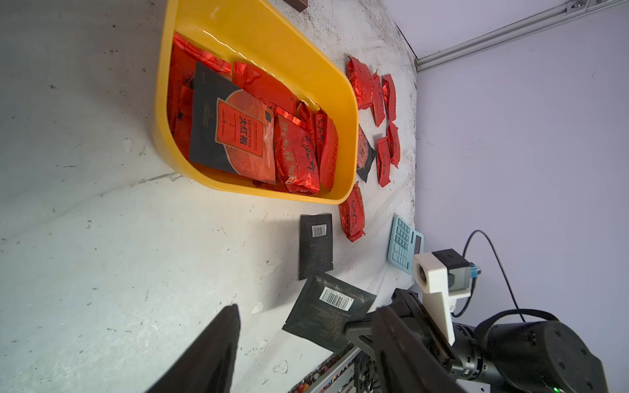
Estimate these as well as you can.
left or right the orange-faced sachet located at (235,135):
left
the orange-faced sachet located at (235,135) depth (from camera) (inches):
7.5
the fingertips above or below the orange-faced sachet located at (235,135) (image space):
below
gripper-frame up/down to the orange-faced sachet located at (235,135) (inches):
up by 1.7
